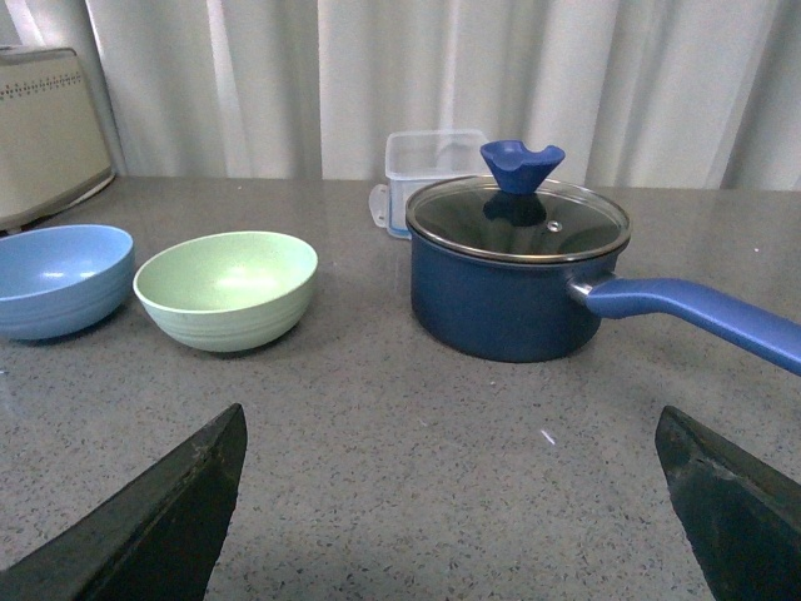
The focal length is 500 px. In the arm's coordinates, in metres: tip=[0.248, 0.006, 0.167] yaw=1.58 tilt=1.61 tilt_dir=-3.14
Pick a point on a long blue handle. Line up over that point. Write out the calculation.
Long blue handle: pixel (766, 334)
Spot straight below the gripper: below the picture
Error right in the picture ≈ 0.165 m
Error up in the picture ≈ 0.123 m
Picture right, in the arm's axes = (cos(yaw), sin(yaw)) = (cos(1.58), sin(1.58)) = (-0.009, 1.000)
Picture up, in the arm's axes = (-sin(yaw), cos(yaw)) = (-1.000, -0.009)
Move = error right · picture right + error up · picture up = 0.165 · (-0.009, 1.000) + 0.123 · (-1.000, -0.009) = (-0.124, 0.164) m
New position = tip + move = (0.248, 0.006) + (-0.124, 0.164) = (0.124, 0.170) m
Distance to move = √((-0.124)² + 0.164²) = 0.206 m
Lined up to begin with (within 0.02 m)? 0.206 ≥ 0.02, so no
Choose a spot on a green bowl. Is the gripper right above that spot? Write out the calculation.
Green bowl: pixel (223, 293)
Spot straight below the gripper: below the picture
Error right in the picture ≈ -0.165 m
Error up in the picture ≈ 0.309 m
Picture right, in the arm's axes = (cos(yaw), sin(yaw)) = (cos(1.58), sin(1.58)) = (-0.009, 1.000)
Picture up, in the arm's axes = (-sin(yaw), cos(yaw)) = (-1.000, -0.009)
Move = error right · picture right + error up · picture up = -0.165 · (-0.009, 1.000) + 0.309 · (-1.000, -0.009) = (-0.308, -0.168) m
New position = tip + move = (0.248, 0.006) + (-0.308, -0.168) = (-0.060, -0.162) m
Distance to move = √((-0.308)² + (-0.168)²) = 0.351 m
Lined up (within 0.02 m)? 0.351 ≥ 0.02, so no
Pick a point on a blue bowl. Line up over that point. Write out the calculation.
Blue bowl: pixel (40, 303)
Spot straight below the gripper: below the picture
Error right in the picture ≈ -0.265 m
Error up in the picture ≈ 0.230 m
Picture right, in the arm's axes = (cos(yaw), sin(yaw)) = (cos(1.58), sin(1.58)) = (-0.009, 1.000)
Picture up, in the arm's axes = (-sin(yaw), cos(yaw)) = (-1.000, -0.009)
Move = error right · picture right + error up · picture up = -0.265 · (-0.009, 1.000) + 0.230 · (-1.000, -0.009) = (-0.228, -0.267) m
New position = tip + move = (0.248, 0.006) + (-0.228, -0.267) = (0.020, -0.261) m
Distance to move = √((-0.228)² + (-0.267)²) = 0.351 m
Lined up to begin with (within 0.02 m)? 0.351 ≥ 0.02, so no
